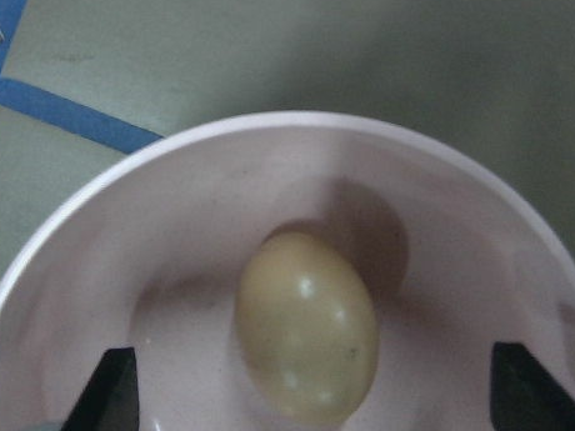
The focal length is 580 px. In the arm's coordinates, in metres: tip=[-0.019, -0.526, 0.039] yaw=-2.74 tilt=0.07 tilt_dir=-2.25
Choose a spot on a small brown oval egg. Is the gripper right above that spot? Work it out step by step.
Small brown oval egg: pixel (304, 329)
Where the gripper would land: (306, 352)
Error right in the picture ≈ 0.000 m
Error up in the picture ≈ 0.007 m
Picture right, in the arm's axes = (cos(yaw), sin(yaw)) = (cos(-2.74), sin(-2.74)) = (-0.920, -0.391)
Picture up, in the arm's axes = (-sin(yaw), cos(yaw)) = (0.391, -0.920)
Move = error right * picture right + error up * picture up = 0.000 * (-0.920, -0.391) + 0.007 * (0.391, -0.920) = (0.003, -0.006) m
New position = tip + move = (-0.019, -0.526) + (0.003, -0.006) = (-0.016, -0.532) m
Distance to move = sqrt(0.003^2 + (-0.006)^2) = 0.007 m
Lined up (within 0.02 m)? 0.007 < 0.02, so yes
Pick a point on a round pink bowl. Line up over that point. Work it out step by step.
Round pink bowl: pixel (174, 226)
Where the gripper would land: (306, 352)
Error right in the picture ≈ -0.039 m
Error up in the picture ≈ 0.034 m
Picture right, in the arm's axes = (cos(yaw), sin(yaw)) = (cos(-2.74), sin(-2.74)) = (-0.920, -0.391)
Picture up, in the arm's axes = (-sin(yaw), cos(yaw)) = (0.391, -0.920)
Move = error right * picture right + error up * picture up = -0.039 * (-0.920, -0.391) + 0.034 * (0.391, -0.920) = (0.049, -0.016) m
New position = tip + move = (-0.019, -0.526) + (0.049, -0.016) = (0.030, -0.542) m
Distance to move = sqrt(0.049^2 + (-0.016)^2) = 0.052 m
Lined up before the move (within 0.02 m)? 0.052 >= 0.02, so no
